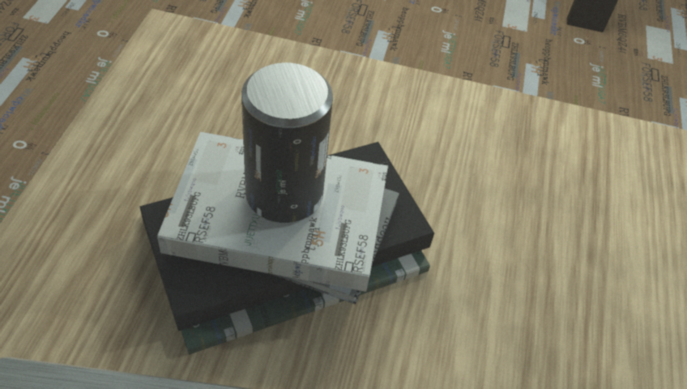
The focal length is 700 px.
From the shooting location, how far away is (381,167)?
0.62 meters

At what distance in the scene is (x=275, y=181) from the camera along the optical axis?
52.9 cm

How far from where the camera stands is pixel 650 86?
5.952 ft

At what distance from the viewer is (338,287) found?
570 millimetres

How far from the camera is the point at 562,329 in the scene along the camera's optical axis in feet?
2.02

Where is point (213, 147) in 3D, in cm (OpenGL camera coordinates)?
(-11.6, 4.2, -62.1)

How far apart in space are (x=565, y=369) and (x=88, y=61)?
1.45 meters

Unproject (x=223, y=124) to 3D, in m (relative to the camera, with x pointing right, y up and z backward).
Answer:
(-0.127, 0.074, -0.736)

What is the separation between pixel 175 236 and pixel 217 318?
0.264 ft

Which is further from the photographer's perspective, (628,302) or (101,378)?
(628,302)

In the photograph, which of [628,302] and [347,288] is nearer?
[347,288]

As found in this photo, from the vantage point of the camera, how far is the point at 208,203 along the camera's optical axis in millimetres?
582

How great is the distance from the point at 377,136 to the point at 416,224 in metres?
0.15

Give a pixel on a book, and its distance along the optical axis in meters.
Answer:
(263, 245), 0.561 meters

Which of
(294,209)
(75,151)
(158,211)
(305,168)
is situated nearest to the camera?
(305,168)

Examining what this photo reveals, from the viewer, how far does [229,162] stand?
612 mm

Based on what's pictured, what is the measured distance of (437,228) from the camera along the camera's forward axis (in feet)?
2.21

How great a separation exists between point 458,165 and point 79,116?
40.0 centimetres

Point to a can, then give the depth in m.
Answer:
(285, 140), 0.493 m
